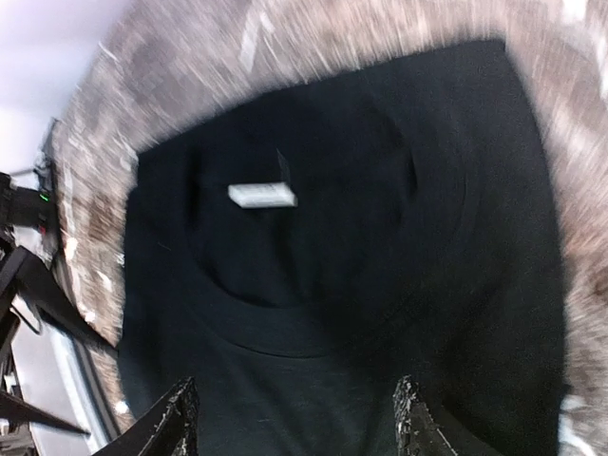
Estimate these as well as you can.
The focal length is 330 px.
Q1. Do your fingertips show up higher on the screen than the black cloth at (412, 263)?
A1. no

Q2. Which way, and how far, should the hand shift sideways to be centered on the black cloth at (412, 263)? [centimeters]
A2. right by 5.4 cm

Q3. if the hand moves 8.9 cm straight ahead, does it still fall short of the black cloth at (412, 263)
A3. no

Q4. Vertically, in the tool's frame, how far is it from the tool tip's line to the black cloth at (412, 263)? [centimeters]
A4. up by 1.1 cm

